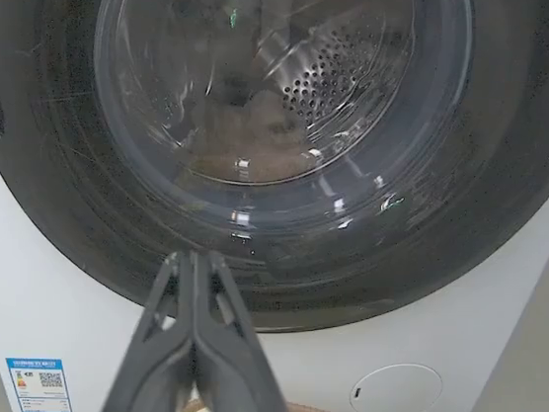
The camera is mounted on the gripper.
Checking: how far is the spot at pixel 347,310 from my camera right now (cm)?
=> About 47.6 cm.
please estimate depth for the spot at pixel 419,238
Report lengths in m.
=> About 0.451 m.
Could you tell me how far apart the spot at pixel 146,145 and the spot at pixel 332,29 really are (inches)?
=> About 7.6 in.
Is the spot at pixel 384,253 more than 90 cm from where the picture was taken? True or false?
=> False.
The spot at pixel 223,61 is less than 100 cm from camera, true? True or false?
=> True.
